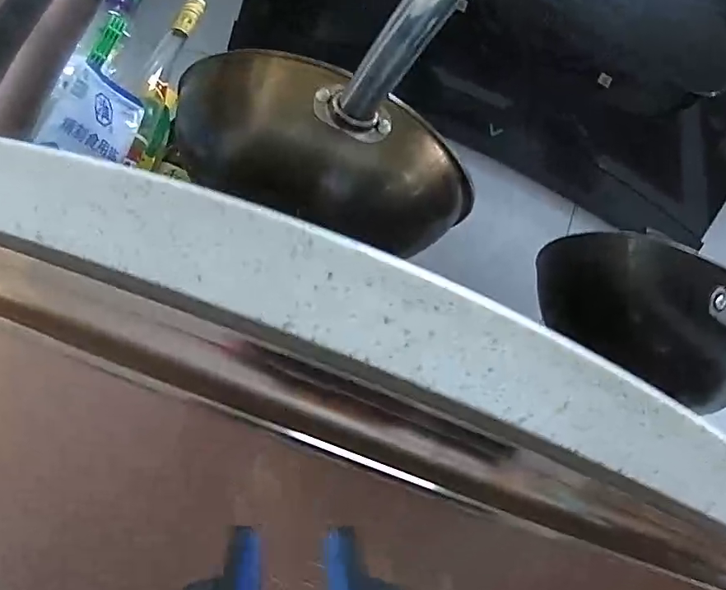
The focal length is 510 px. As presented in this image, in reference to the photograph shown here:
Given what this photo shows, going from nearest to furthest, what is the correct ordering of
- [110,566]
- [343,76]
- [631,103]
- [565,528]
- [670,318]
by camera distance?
[110,566]
[565,528]
[343,76]
[670,318]
[631,103]

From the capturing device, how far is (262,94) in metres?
0.404

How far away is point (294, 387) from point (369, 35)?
72.3 cm

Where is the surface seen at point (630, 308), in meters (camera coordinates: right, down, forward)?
(0.271, 0.001, 0.464)

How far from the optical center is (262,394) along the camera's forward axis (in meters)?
0.201

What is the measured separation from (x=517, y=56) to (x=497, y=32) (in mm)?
50

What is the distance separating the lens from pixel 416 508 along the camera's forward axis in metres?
0.205

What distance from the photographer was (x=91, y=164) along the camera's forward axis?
0.198 m

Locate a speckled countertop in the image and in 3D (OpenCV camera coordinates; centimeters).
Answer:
(300, 282), at (-2.5, -0.5, 20.2)

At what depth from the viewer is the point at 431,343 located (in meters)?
0.206

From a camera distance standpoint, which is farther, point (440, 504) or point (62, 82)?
point (62, 82)

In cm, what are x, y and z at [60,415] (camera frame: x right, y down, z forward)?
(-13.3, 4.8, 19.0)

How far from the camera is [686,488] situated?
0.215 meters

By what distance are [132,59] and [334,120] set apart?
342mm

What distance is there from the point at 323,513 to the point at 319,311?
85 mm

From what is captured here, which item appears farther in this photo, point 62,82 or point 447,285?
point 62,82

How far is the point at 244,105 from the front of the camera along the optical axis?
415 mm

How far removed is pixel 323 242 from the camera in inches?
8.07
